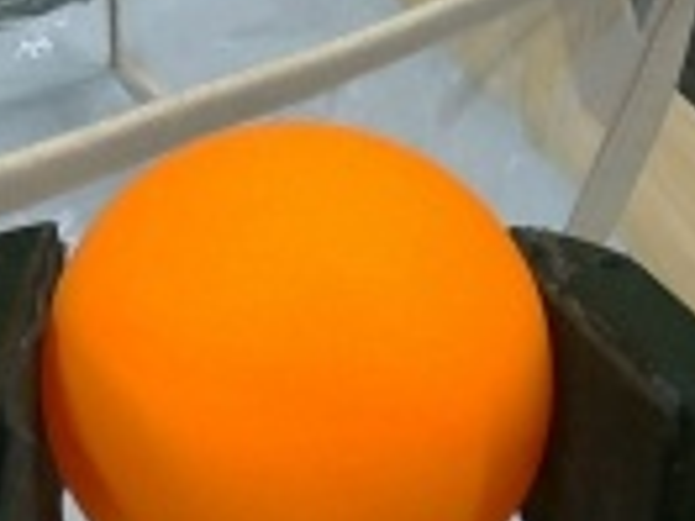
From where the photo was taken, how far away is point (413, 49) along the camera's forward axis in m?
0.176

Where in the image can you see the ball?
(297, 376)

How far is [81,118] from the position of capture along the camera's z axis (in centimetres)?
41.8

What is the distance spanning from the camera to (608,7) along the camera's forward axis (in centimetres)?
25.1

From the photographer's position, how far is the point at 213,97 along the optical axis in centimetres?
15.5

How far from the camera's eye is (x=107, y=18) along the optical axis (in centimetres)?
41.1

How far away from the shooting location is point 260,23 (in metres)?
0.469

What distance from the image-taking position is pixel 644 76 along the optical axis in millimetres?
241
